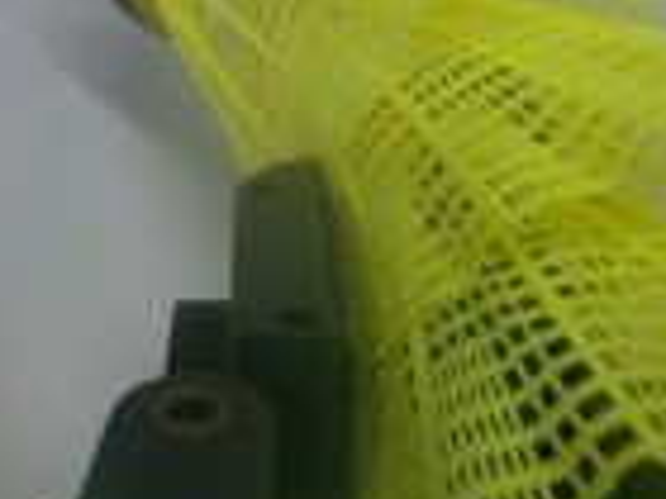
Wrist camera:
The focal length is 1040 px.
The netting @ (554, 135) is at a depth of 92 mm.
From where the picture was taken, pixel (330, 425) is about 77 mm away.
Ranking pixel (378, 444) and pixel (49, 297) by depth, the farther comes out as pixel (49, 297).
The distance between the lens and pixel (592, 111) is 95 mm.
